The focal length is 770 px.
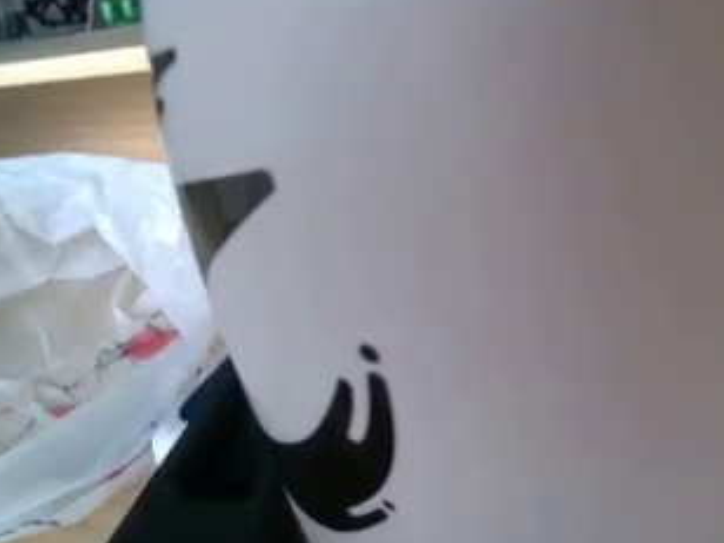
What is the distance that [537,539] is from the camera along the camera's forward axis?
6.1cm

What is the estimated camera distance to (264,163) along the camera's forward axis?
0.184ft

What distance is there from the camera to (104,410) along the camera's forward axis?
417mm

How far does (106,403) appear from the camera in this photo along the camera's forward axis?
1.376 feet

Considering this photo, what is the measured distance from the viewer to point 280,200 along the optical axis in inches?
2.22

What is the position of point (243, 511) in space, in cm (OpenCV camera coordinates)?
(-1.2, 2.4, 8.0)

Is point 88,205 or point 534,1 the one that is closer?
point 534,1

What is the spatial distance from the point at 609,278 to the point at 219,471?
0.054 metres

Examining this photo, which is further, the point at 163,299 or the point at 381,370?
the point at 163,299

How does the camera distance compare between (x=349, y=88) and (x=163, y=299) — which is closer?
(x=349, y=88)

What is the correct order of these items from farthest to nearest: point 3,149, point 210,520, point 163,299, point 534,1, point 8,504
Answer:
1. point 3,149
2. point 163,299
3. point 8,504
4. point 210,520
5. point 534,1

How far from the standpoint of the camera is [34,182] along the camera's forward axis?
0.567 m

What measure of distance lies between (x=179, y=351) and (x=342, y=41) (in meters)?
0.412

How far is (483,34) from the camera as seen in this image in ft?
0.146

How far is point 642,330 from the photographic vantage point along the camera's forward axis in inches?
1.96

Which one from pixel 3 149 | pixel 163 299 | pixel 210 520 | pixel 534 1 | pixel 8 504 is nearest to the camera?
pixel 534 1

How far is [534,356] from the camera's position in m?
0.052

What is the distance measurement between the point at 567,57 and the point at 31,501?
39.6 cm

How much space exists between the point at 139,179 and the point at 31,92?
0.316m

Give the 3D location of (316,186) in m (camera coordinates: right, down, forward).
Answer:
(-0.003, -0.006, 0.054)

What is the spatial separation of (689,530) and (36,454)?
1.287 feet

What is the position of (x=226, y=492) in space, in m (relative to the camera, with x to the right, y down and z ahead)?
(-0.014, 0.023, 0.084)
